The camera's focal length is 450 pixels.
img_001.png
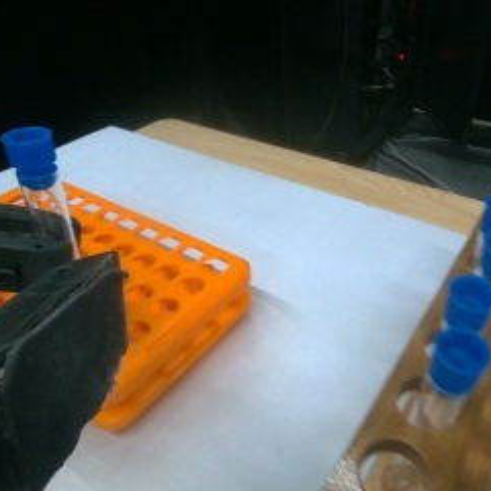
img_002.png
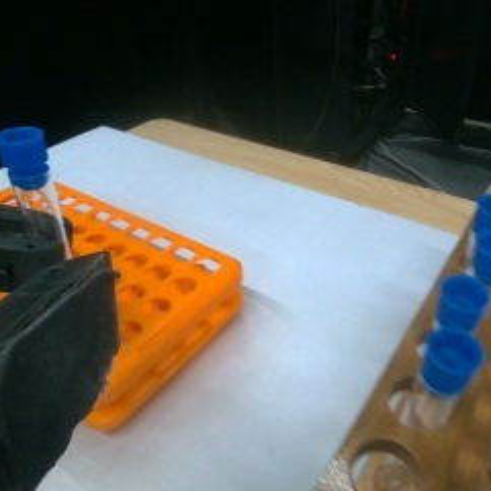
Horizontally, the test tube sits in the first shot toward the left.
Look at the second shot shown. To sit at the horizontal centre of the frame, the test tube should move right.
